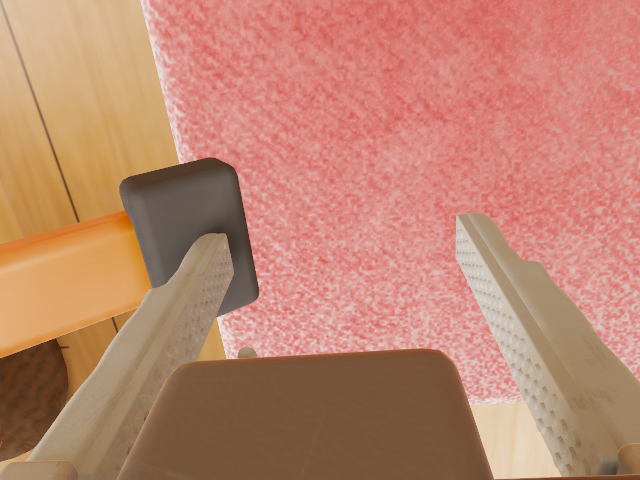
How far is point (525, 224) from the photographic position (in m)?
0.357

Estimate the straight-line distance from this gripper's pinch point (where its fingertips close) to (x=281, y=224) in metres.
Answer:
0.201

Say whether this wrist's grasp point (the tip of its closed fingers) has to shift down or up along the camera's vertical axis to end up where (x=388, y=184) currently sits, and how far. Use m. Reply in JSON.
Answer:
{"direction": "up", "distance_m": 0.043}

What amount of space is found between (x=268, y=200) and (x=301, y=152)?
1.80 inches

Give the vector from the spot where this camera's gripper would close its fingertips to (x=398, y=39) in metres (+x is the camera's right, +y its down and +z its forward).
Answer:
(0.044, -0.133, 0.137)

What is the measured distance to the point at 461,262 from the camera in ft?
0.521

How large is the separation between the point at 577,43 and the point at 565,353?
284 mm

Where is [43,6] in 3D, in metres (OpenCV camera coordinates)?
(-0.464, -0.392, 0.783)

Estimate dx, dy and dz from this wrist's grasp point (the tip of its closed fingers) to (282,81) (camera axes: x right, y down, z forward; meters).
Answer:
(-0.033, -0.110, 0.151)

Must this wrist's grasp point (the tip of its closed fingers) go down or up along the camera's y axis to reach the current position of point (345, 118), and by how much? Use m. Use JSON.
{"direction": "up", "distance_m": 0.087}

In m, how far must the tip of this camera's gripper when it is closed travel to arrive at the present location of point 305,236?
0.202

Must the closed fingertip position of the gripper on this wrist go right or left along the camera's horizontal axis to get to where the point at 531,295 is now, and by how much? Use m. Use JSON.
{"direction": "right", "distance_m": 0.043}

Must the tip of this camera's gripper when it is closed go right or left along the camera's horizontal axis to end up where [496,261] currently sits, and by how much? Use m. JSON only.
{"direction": "right", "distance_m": 0.041}

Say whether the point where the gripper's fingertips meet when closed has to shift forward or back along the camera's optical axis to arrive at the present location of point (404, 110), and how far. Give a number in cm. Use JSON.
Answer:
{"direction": "forward", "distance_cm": 15.6}

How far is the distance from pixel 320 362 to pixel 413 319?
36.3 centimetres

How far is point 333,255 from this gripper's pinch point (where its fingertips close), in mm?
207

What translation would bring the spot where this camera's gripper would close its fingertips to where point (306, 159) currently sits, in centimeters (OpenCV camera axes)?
(-1.7, -6.1, 17.4)

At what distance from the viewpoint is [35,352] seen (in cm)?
106.0

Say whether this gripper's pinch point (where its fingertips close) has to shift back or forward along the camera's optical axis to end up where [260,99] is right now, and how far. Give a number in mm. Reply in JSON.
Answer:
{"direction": "forward", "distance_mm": 157}

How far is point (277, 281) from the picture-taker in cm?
38.8
